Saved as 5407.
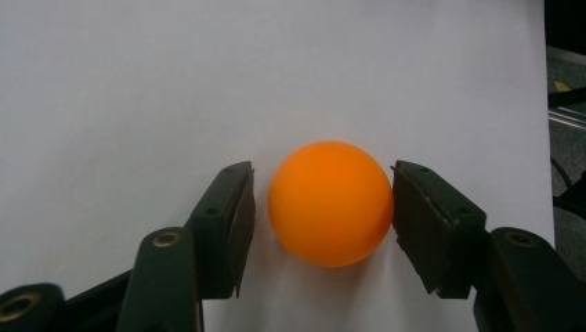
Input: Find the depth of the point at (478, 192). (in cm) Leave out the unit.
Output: 13.1
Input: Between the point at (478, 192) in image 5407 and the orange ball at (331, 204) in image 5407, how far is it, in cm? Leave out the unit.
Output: 8.4
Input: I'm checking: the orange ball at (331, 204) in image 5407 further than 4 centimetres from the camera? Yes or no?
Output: Yes
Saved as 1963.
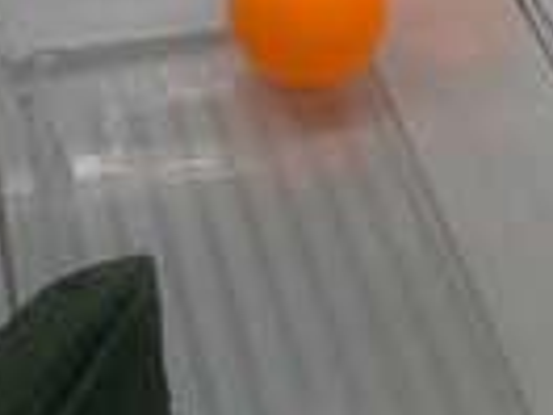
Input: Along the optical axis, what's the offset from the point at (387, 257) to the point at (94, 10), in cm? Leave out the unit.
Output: 4.2
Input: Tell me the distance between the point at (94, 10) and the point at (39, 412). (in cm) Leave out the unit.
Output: 20.3
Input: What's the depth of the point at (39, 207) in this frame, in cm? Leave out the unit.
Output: 22.2
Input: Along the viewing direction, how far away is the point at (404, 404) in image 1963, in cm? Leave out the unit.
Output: 19.6
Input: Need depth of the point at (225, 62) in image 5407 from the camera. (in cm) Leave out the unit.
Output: 15.9
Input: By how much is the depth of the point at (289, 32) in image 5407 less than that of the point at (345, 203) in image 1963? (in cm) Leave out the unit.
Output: 5.1
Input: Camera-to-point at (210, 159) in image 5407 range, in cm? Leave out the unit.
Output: 12.9
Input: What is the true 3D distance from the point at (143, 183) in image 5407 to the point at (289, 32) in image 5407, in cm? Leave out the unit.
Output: 11.7
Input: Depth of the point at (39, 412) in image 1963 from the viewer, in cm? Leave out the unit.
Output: 7.2
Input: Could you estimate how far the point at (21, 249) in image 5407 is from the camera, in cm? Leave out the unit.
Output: 10.4
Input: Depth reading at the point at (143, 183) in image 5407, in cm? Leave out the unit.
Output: 12.0
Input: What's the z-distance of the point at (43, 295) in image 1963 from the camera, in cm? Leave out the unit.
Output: 9.2
